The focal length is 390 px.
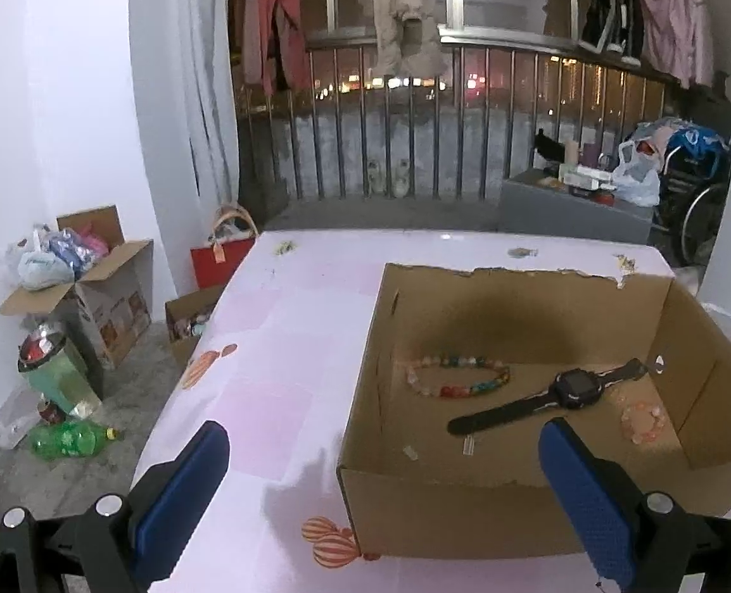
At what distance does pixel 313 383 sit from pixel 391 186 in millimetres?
2171

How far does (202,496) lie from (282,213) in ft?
7.64

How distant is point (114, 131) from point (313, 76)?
57.04 inches

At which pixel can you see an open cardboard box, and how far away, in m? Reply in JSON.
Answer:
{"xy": [446, 510], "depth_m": 0.180}

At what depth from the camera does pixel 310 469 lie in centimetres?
29.9

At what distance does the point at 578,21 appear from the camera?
66.98 inches

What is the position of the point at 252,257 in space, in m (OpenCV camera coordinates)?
(-0.200, -0.070, 0.668)

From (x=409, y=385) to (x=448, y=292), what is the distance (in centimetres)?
9.9

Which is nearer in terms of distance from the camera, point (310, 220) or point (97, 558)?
point (97, 558)

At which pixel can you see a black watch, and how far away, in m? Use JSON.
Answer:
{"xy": [567, 391], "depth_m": 0.327}

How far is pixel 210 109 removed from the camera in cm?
120.1

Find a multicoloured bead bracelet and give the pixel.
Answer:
[456,375]

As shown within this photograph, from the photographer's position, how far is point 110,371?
1131 millimetres

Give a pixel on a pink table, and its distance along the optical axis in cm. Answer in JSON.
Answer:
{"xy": [269, 409], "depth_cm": 36.0}

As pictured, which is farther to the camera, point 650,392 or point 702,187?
point 702,187

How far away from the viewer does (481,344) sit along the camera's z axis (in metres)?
0.38

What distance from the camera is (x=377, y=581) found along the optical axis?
21.4 cm

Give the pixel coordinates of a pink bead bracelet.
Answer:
(641,423)

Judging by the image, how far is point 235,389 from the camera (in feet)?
1.27

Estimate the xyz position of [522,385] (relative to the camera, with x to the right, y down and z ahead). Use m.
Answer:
(0.156, 0.088, 0.359)

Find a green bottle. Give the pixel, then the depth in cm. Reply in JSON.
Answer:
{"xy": [66, 440], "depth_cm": 78.0}

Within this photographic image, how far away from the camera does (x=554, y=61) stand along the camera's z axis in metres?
1.80

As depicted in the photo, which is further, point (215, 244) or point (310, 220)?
point (310, 220)
